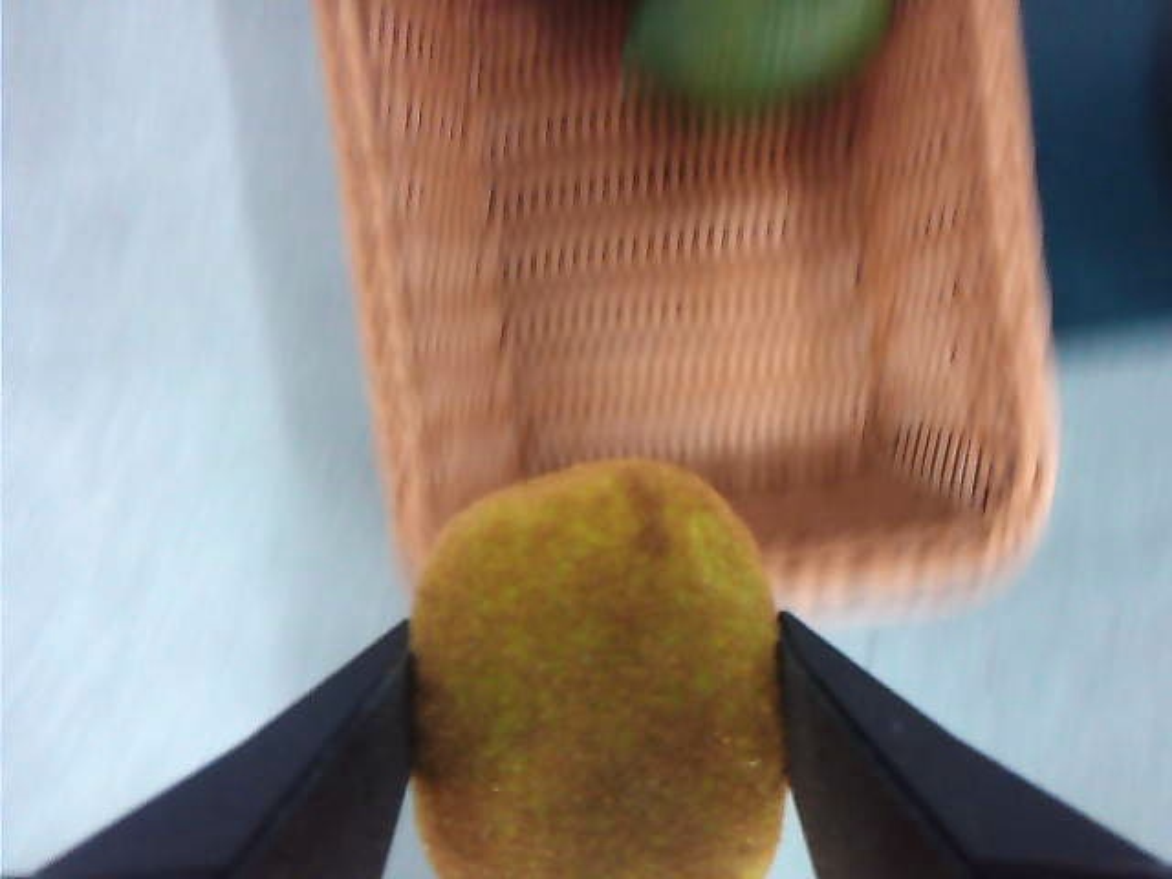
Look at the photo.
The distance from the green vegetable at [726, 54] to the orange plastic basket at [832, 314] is 10 cm.
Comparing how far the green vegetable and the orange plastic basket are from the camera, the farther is the orange plastic basket.
